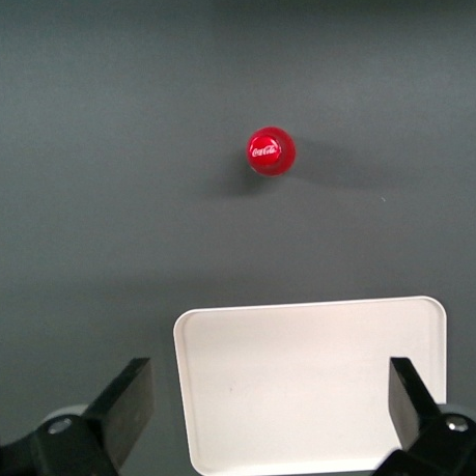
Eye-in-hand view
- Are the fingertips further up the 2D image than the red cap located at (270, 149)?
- No.
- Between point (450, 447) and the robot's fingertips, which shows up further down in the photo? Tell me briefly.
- Point (450, 447) is further down in the photo.
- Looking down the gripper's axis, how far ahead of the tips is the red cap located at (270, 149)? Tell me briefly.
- 0.214 m or so.
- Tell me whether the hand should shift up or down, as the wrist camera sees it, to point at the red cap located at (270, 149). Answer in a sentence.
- The gripper should go up.
